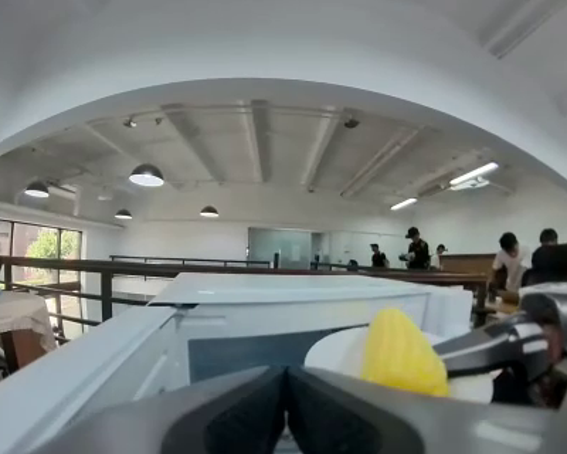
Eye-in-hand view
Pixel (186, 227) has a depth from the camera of 4800 millimeters.
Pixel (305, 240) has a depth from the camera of 5024 millimeters.
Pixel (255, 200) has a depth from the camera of 5070 millimeters.
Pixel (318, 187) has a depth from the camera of 5241 millimeters.
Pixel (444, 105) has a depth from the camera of 1282 millimeters.
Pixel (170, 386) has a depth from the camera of 109 millimeters.
